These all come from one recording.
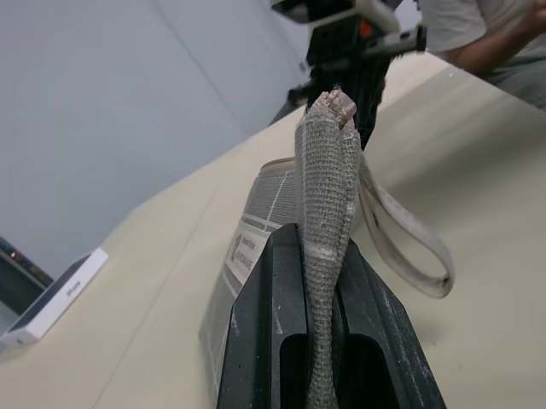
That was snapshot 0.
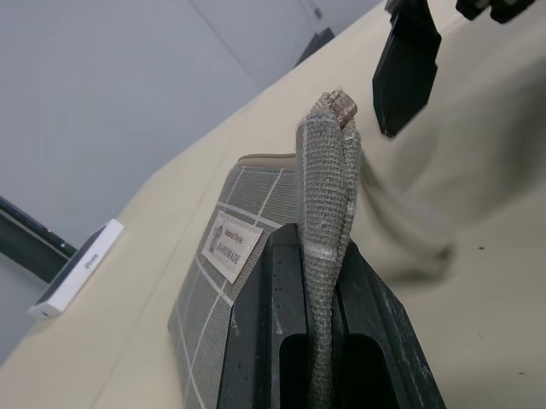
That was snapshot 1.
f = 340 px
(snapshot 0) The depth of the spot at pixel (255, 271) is 7.4 cm.
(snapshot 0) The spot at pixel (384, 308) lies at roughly 6.4 cm from the camera.
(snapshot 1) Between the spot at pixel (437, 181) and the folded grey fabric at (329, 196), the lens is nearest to the folded grey fabric at (329, 196).
